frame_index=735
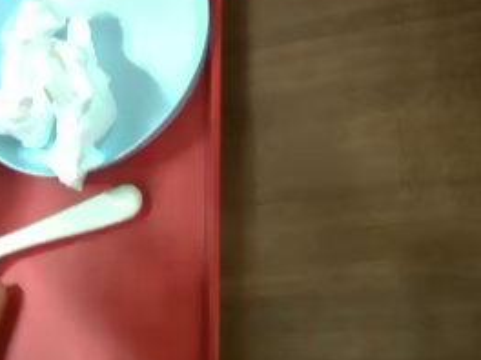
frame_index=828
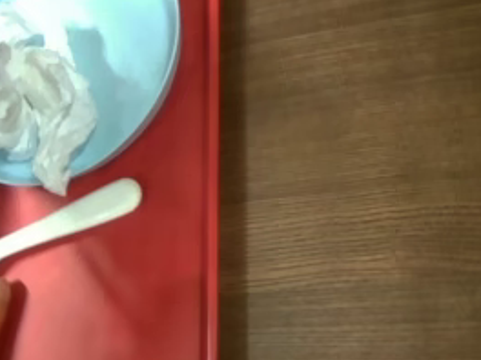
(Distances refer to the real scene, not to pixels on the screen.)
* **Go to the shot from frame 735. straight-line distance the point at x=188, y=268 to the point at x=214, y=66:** 12 cm
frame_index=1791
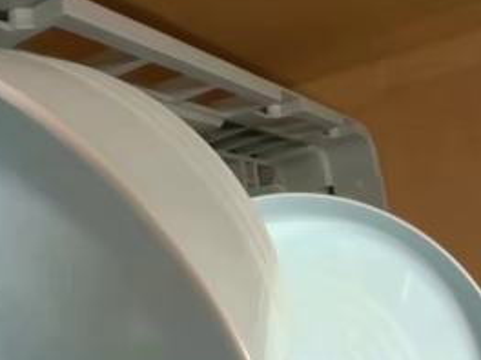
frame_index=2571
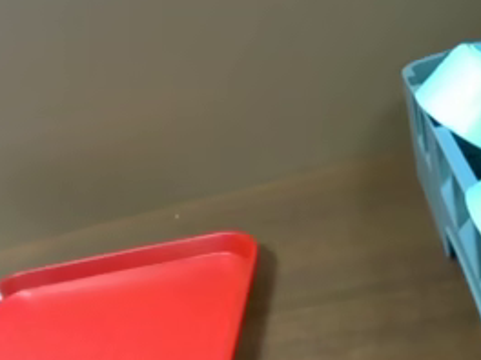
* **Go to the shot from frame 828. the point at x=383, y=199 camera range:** 31 cm
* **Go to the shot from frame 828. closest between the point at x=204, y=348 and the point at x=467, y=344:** the point at x=467, y=344
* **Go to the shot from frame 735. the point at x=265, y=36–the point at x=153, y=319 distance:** 18 cm
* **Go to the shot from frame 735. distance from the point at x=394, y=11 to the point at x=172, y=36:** 14 cm
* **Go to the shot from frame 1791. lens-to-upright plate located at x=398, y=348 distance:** 26 cm
